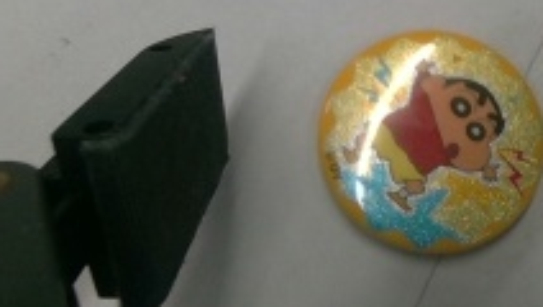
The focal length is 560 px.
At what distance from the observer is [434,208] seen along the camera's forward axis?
99 millimetres

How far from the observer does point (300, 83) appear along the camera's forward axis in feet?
0.372

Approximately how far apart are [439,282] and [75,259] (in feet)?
0.203

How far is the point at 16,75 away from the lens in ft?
0.398

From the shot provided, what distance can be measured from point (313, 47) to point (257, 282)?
4.8 centimetres

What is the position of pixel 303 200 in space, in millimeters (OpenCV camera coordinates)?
(7, 9, 108)

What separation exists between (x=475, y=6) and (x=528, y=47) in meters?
0.014

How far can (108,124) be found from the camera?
0.238ft

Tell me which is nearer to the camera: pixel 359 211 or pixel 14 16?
pixel 359 211

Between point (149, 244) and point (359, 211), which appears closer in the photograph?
point (149, 244)

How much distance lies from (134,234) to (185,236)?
1.4 cm

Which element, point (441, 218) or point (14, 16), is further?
point (14, 16)

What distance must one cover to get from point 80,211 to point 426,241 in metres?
0.057

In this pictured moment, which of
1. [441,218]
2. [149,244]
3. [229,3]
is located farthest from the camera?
[229,3]

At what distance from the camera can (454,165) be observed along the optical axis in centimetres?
9.9

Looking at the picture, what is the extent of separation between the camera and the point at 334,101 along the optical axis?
0.107 meters

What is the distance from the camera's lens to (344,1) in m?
0.116

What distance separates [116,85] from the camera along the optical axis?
81 mm

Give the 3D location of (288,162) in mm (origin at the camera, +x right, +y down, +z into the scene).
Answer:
(4, 2, 110)

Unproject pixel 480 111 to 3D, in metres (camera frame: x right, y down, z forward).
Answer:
(0.040, -0.008, 0.101)

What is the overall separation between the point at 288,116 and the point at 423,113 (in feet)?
0.089

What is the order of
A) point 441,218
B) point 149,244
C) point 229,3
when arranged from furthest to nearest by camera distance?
point 229,3 > point 441,218 > point 149,244

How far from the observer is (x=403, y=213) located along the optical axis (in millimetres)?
99
